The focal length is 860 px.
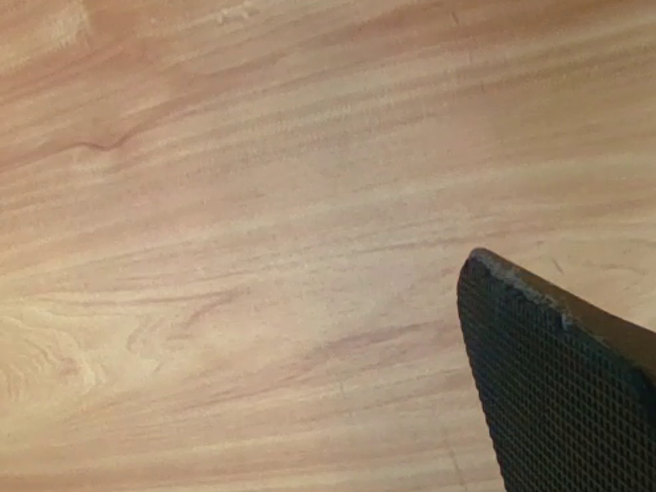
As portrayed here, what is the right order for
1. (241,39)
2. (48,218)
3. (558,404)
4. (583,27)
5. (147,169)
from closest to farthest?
(558,404) → (583,27) → (241,39) → (147,169) → (48,218)

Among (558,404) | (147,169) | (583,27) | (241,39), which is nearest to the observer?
(558,404)

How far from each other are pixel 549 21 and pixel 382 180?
0.215ft

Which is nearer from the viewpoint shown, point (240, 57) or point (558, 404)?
point (558, 404)

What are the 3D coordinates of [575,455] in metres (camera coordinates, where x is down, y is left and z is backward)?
(0.025, -0.029, -0.111)

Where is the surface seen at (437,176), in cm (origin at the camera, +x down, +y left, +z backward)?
(-2.1, -3.1, -25.6)

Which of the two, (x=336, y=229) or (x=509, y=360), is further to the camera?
(x=336, y=229)

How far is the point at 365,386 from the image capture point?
0.925 ft

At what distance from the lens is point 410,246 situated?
0.264m

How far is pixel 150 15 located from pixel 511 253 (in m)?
0.138

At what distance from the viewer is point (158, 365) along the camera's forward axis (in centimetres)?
31.0

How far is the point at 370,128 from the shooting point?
259mm

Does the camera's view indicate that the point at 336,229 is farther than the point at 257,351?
No

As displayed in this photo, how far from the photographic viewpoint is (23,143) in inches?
12.13

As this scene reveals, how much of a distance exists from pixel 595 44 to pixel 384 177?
7.0 cm

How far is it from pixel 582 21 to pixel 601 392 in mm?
153

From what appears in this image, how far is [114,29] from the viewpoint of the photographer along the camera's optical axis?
11.08 inches

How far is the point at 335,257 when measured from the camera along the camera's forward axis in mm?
274

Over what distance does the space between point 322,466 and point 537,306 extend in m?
0.188

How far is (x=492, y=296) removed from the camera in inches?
5.50

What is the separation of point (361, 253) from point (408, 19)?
2.87 inches

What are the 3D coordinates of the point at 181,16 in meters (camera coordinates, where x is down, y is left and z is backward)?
(-0.075, 0.048, -0.272)

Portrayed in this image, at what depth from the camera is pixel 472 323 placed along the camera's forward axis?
15.0cm
